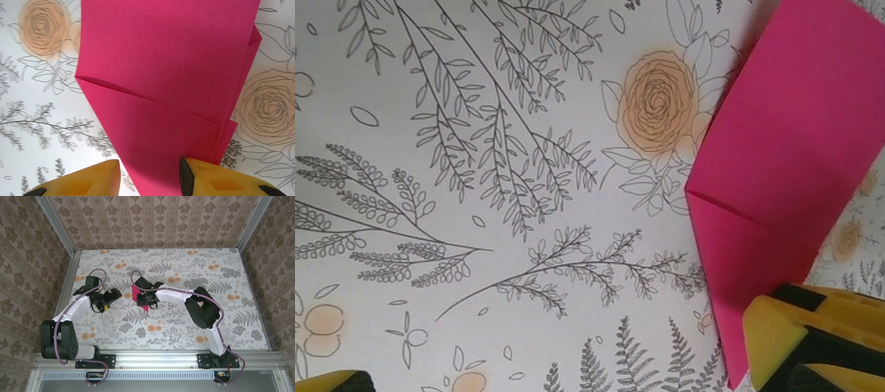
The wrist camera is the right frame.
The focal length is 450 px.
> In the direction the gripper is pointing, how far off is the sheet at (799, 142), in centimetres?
Around 13.6 centimetres
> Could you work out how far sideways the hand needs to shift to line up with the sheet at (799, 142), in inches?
4.1 inches to the right
